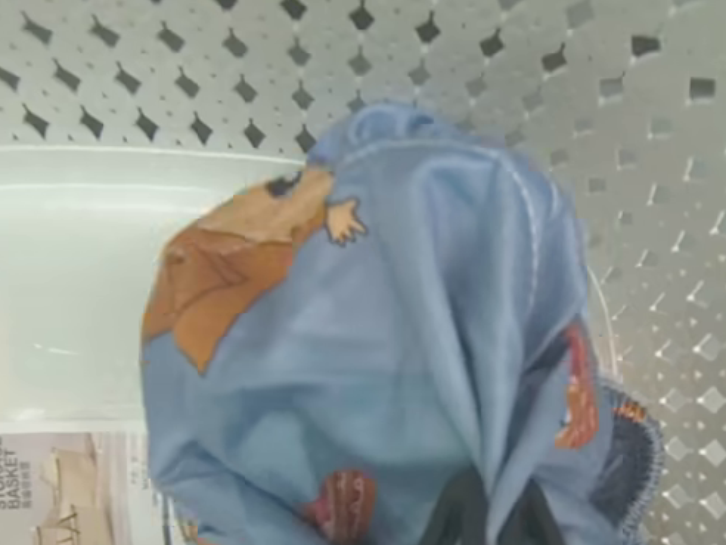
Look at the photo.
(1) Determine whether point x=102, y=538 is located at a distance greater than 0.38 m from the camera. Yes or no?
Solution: no
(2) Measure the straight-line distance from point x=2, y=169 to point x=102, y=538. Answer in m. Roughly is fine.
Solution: 0.09
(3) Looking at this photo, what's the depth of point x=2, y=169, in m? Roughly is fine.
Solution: 0.19
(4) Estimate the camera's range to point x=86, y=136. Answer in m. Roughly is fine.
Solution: 0.19
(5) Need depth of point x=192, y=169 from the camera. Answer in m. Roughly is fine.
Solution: 0.19
